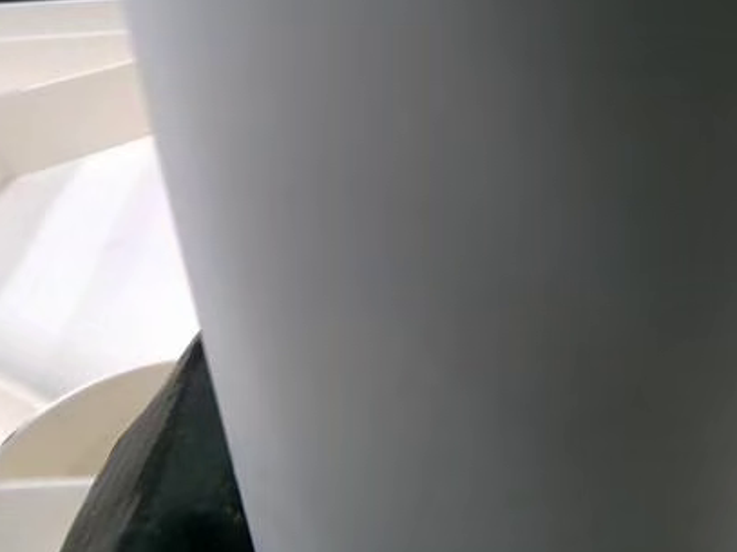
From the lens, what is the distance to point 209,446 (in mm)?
64

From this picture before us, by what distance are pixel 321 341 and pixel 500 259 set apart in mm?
15

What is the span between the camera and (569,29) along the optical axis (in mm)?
40

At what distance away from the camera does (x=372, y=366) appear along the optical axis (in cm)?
5.4

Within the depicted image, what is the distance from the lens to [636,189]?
4.4 cm

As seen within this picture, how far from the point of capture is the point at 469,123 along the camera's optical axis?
43 millimetres

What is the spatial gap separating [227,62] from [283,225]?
0.012 meters

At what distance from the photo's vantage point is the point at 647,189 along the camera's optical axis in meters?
0.044

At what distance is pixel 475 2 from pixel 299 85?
0.040ft

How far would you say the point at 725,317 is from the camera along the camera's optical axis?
50 millimetres

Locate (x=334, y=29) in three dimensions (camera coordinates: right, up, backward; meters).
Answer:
(-0.002, 0.015, -0.042)

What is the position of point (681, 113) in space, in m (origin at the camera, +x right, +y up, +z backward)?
(0.019, 0.010, -0.042)

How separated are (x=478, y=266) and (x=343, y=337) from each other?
0.039ft

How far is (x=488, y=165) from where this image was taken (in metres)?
0.044

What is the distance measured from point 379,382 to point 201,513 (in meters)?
0.019

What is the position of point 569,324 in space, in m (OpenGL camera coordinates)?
(0.014, -0.003, -0.049)

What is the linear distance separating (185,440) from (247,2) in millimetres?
38

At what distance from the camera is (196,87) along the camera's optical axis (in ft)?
0.165
